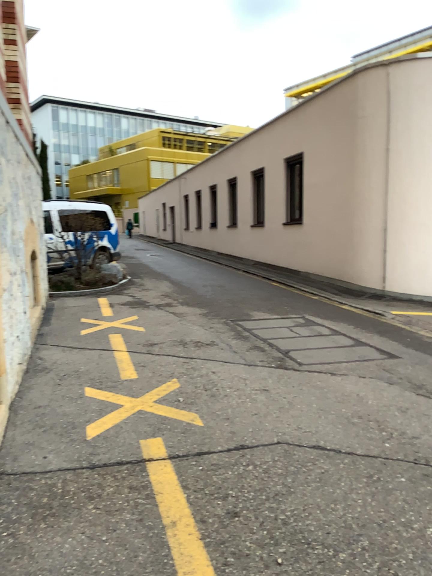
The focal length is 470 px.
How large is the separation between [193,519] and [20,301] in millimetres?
2590

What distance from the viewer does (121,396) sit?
12.5ft

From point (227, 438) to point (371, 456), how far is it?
912mm

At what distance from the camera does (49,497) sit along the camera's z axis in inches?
96.6

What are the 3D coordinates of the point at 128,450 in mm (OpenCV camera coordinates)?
(-540, 1048, 2955)

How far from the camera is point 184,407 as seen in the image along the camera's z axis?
3.66 meters

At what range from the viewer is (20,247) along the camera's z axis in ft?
13.9

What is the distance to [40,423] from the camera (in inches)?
130

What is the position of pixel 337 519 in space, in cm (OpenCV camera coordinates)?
(60, 116, 231)

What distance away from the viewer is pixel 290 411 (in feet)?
11.9

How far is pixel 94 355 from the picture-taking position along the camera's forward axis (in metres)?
4.88

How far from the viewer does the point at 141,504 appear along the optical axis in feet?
7.93

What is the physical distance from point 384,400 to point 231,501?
6.32 ft

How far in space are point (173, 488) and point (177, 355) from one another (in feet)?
7.95

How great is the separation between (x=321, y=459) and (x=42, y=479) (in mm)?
1622

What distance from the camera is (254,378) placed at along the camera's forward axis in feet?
14.3

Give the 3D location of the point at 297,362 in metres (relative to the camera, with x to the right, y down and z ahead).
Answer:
(0.84, 0.83, 4.88)
